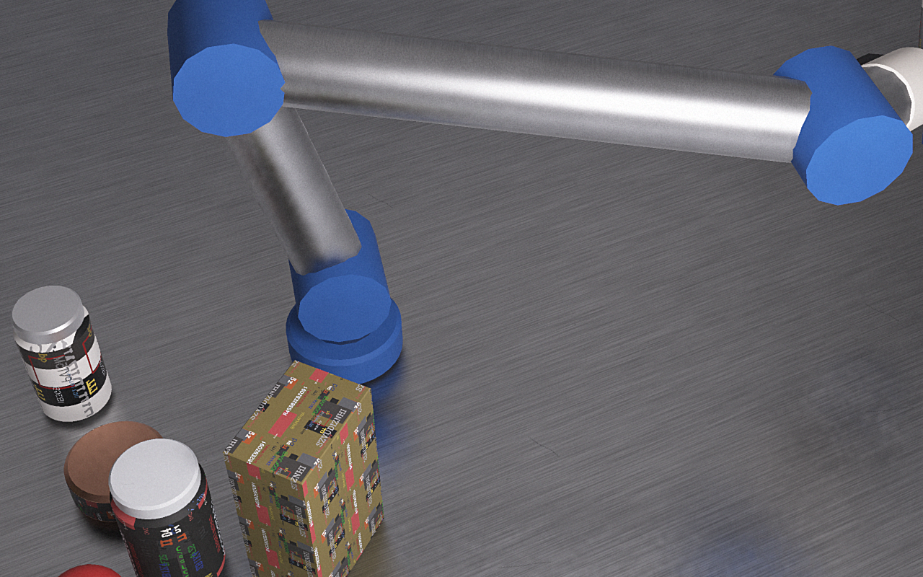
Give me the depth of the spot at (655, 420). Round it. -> 113 centimetres
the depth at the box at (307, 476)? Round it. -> 88 centimetres
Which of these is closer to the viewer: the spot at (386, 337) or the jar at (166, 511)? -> the jar at (166, 511)
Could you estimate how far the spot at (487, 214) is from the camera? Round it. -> 132 centimetres
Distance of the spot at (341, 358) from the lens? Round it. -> 114 centimetres
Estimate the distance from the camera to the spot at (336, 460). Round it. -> 92 centimetres
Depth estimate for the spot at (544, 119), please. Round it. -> 93 centimetres
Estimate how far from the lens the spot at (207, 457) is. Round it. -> 111 centimetres
